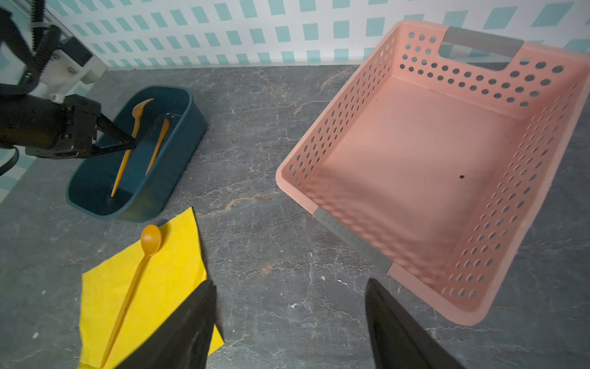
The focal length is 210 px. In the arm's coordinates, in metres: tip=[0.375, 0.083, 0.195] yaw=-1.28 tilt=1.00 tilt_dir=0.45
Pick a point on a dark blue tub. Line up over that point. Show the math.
Dark blue tub: pixel (138, 201)
Going straight down, the gripper lands at: (321, 298)
Offset right in the image ≈ -0.256 m
Offset up in the image ≈ 0.117 m
Image right, in the arm's axes = (cos(yaw), sin(yaw)) = (cos(-1.28), sin(-1.28)) = (0.287, -0.958)
Image up, in the arm's axes = (-sin(yaw), cos(yaw)) = (0.958, 0.287)
Move = offset right · image right + offset up · image up = -0.256 · (0.287, -0.958) + 0.117 · (0.958, 0.287) = (0.039, 0.279) m
Target = tip + move = (0.375, 0.083) + (0.039, 0.279) = (0.414, 0.362) m
Distance to move = √(0.039² + 0.279²) = 0.282 m
Lined up to begin with (within 0.02 m)? 0.282 ≥ 0.02, so no
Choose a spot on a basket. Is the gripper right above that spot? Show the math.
Basket: pixel (421, 167)
Going straight down, the gripper lands at: (321, 298)
Offset right in the image ≈ 0.148 m
Offset up in the image ≈ 0.147 m
Image right, in the arm's axes = (cos(yaw), sin(yaw)) = (cos(-1.28), sin(-1.28)) = (0.287, -0.958)
Image up, in the arm's axes = (-sin(yaw), cos(yaw)) = (0.958, 0.287)
Move = offset right · image right + offset up · image up = 0.148 · (0.287, -0.958) + 0.147 · (0.958, 0.287) = (0.183, -0.100) m
Target = tip + move = (0.375, 0.083) + (0.183, -0.100) = (0.558, -0.017) m
Distance to move = √(0.183² + (-0.100)²) = 0.209 m
Lined up (within 0.02 m)? 0.209 ≥ 0.02, so no
